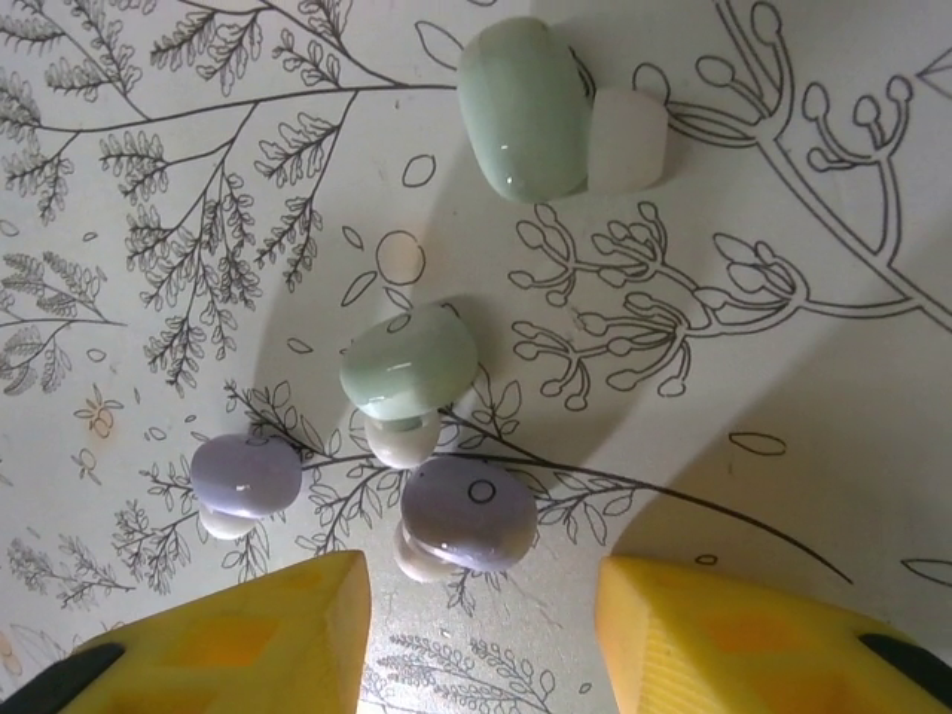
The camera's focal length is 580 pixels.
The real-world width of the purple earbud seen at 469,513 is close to 22 mm.
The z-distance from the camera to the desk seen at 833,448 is 73 mm.
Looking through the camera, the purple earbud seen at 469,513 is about 87 mm away.
